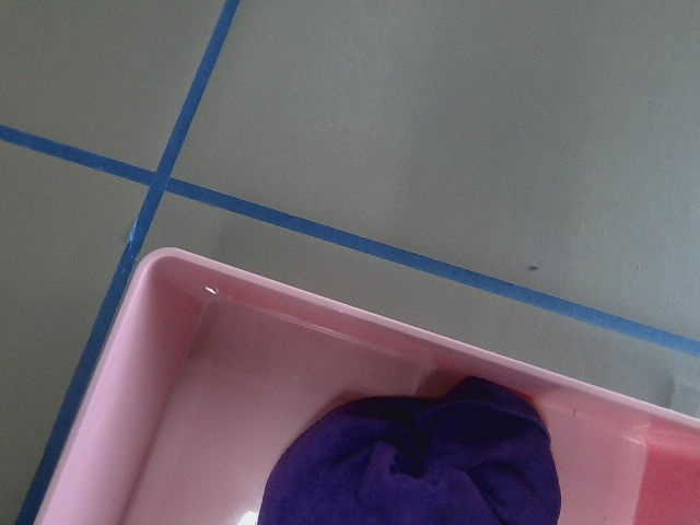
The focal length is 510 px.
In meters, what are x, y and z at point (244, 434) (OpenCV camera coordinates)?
(-0.067, 0.109, 0.317)

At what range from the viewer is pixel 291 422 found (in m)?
0.321

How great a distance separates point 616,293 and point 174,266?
0.290 meters

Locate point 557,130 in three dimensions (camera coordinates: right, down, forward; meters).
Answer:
(0.150, -0.095, 0.370)

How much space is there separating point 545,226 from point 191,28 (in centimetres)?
29.0

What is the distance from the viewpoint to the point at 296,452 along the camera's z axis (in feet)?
0.986

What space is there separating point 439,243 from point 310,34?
0.180 metres

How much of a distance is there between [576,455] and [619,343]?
0.264 ft

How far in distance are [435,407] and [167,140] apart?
25.1 centimetres

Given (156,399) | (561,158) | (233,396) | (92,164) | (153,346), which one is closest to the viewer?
(153,346)

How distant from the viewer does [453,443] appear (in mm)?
299

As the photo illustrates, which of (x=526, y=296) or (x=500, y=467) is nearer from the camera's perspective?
(x=500, y=467)

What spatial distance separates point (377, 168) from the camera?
0.356 metres

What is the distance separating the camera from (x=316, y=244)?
0.343 metres

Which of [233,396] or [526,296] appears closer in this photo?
[233,396]

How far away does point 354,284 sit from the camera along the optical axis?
340 millimetres

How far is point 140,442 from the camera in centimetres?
29.5

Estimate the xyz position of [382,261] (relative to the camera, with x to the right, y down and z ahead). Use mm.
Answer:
(21, 1, 344)

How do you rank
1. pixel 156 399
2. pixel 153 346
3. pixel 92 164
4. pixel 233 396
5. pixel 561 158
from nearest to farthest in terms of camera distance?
pixel 153 346
pixel 156 399
pixel 233 396
pixel 92 164
pixel 561 158

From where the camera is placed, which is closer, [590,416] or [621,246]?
[590,416]

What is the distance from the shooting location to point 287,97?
36.1 cm

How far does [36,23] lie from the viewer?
0.358 m

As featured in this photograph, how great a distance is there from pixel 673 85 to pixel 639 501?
300 mm
